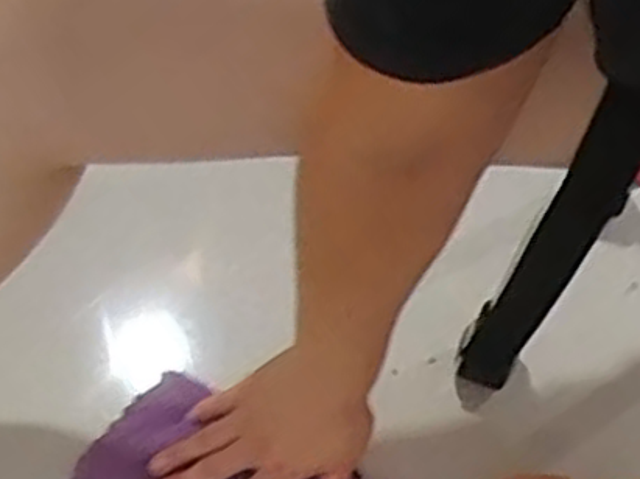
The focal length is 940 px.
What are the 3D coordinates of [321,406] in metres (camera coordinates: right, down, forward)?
(0.000, 0.111, 0.621)

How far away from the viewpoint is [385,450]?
28.20 inches

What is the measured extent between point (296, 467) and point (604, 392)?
0.272 m

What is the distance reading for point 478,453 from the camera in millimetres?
730

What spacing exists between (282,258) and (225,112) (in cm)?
36.0

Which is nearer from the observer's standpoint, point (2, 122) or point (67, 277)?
point (2, 122)

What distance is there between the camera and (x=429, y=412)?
759 millimetres

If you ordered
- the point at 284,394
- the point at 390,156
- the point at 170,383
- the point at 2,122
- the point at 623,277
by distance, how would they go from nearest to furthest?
the point at 390,156, the point at 2,122, the point at 284,394, the point at 170,383, the point at 623,277

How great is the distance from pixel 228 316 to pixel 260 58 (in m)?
0.384

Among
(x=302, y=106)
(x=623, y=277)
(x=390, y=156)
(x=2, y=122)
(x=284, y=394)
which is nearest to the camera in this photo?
(x=390, y=156)

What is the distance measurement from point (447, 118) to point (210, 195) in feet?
1.384

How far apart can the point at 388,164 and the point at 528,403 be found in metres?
0.408

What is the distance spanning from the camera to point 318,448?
64.2 cm

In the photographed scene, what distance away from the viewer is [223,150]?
1.651ft

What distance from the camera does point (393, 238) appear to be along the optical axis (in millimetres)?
445

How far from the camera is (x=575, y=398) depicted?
30.08 inches

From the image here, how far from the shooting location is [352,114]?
0.386 m

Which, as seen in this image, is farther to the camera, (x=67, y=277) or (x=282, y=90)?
(x=67, y=277)

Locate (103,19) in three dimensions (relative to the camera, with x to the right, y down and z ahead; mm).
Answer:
(-101, -102, 440)

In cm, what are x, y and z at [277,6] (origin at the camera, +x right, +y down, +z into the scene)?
(-2.2, -11.3, 47.1)

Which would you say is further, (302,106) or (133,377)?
(133,377)

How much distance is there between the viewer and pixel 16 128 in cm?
45.9

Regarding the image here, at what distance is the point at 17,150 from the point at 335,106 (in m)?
0.172
